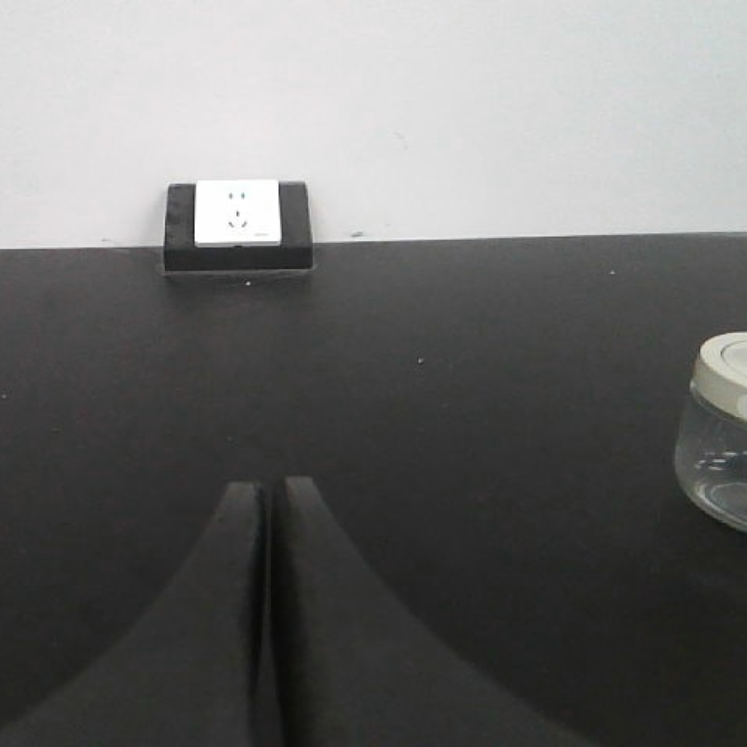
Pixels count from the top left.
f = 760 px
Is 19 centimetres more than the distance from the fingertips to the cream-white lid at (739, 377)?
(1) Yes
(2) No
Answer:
2
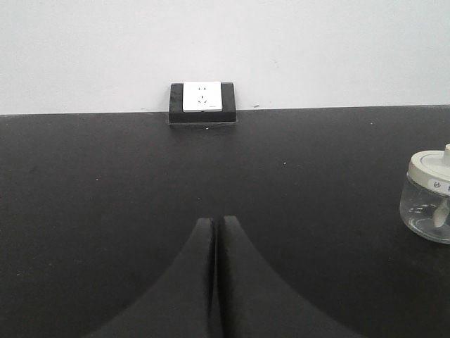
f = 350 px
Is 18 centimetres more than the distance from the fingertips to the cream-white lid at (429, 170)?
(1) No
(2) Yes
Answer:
1
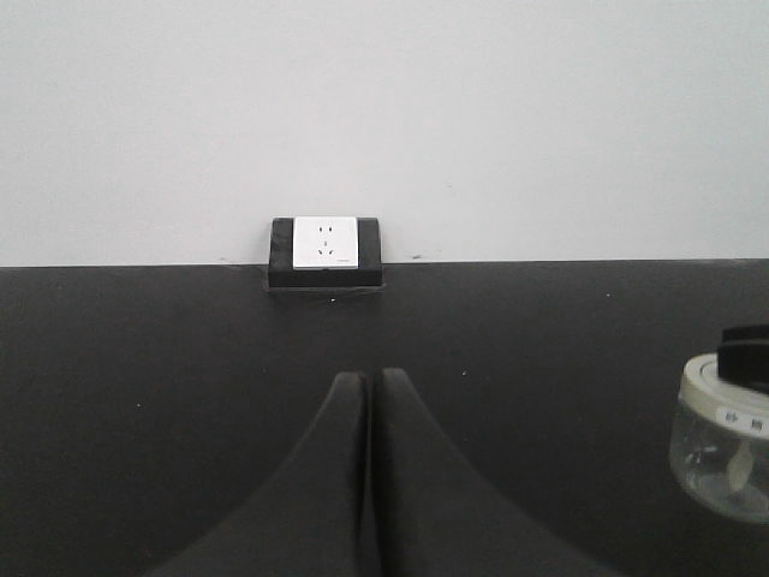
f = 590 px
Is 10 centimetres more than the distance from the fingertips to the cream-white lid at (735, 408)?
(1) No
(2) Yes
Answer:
1
